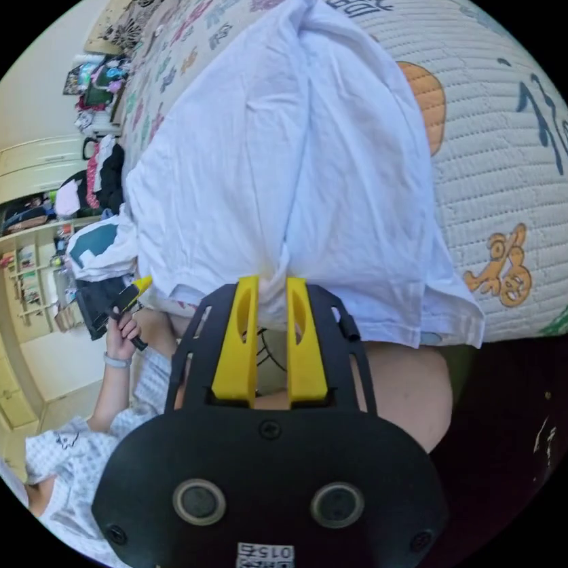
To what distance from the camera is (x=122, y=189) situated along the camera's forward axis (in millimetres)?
516

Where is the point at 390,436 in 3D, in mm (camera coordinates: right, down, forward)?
(33, 46, 41)

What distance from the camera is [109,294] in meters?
0.52

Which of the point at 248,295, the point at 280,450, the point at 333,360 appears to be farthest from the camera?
the point at 248,295

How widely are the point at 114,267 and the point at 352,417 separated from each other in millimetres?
746

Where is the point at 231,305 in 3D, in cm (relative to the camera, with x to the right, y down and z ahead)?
(-2.7, 1.1, 9.3)

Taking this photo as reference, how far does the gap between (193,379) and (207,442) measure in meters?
0.03

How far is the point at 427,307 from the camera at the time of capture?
11.8 cm

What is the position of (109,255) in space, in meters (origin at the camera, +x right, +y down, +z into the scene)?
(-0.593, -0.098, 0.473)

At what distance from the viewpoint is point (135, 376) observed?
0.36m

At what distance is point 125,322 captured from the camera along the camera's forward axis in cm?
30.3

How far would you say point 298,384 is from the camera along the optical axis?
0.202 feet

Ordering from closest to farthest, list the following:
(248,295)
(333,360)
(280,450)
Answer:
(280,450) < (333,360) < (248,295)

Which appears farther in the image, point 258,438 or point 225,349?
point 225,349

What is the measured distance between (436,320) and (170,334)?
0.58 meters

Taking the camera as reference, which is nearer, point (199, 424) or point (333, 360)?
point (199, 424)

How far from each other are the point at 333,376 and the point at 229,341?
4.4 centimetres

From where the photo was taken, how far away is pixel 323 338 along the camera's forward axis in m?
0.08

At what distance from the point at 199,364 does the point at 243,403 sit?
23 mm

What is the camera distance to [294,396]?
59 mm

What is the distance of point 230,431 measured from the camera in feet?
0.14

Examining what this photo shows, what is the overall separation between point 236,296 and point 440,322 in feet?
0.50
